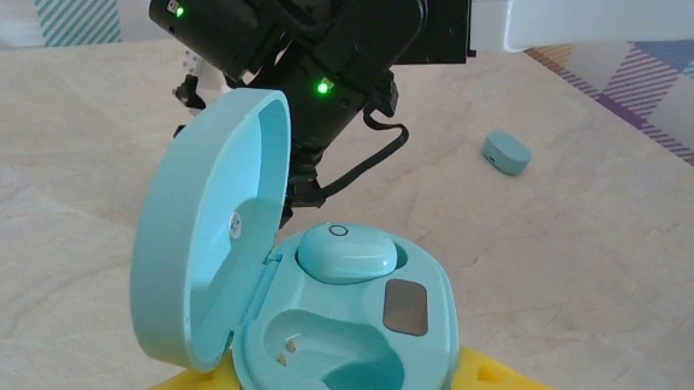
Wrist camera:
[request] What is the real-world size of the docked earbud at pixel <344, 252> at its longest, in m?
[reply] 0.021 m
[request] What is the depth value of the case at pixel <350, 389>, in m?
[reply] 0.082 m
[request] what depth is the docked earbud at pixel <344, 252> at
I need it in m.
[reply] 0.095 m
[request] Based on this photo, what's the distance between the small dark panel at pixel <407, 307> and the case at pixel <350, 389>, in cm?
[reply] 1.9 cm
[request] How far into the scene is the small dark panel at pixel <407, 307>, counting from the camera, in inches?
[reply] 3.5 in
